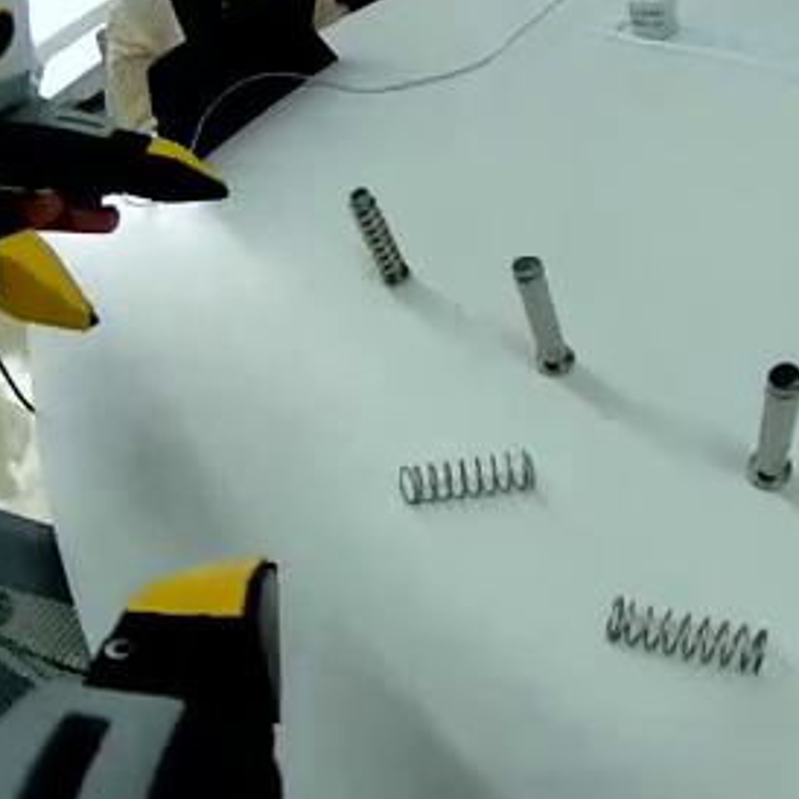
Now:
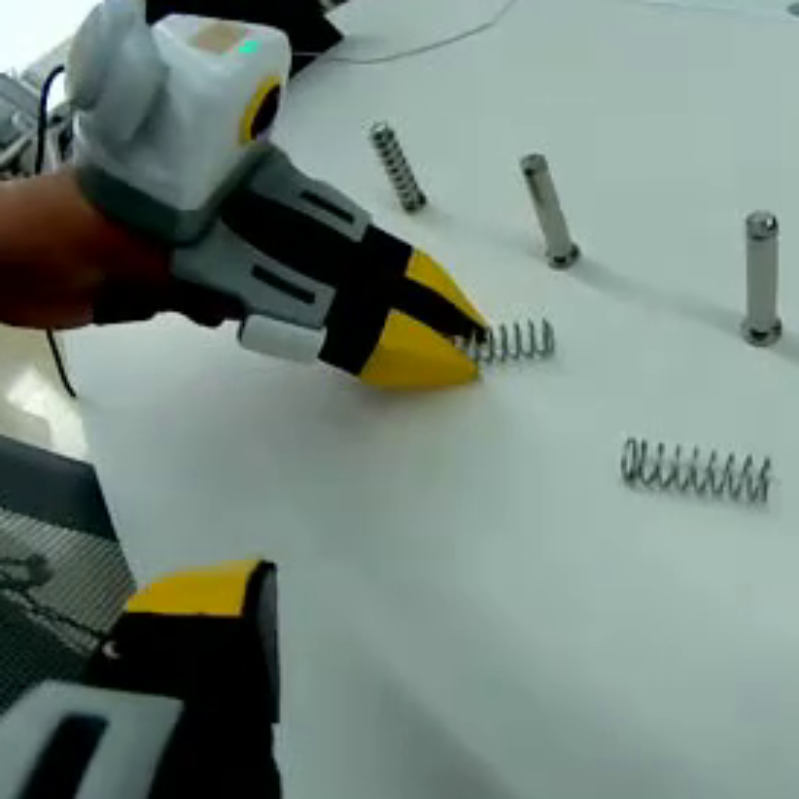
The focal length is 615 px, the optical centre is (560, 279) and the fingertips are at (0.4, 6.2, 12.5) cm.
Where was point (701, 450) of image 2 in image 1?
[693, 616]
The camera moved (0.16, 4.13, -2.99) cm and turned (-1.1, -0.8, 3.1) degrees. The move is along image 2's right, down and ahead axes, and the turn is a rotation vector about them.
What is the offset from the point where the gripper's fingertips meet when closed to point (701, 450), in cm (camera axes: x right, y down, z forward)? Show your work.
In image 1: (693, 616)
Lens distortion: too large to triangulate
Estimated depth ≈ 20.9 cm
Right of the camera ≈ 5.0 cm
Down from the camera ≈ 6.1 cm
From the fingertips = (right, down, depth) - fingertips = (5.0, 6.1, 20.9) - (0.4, 6.2, 12.5) = (4.6, -0.1, 8.4) cm
Would closing now pinch that exact spot? no
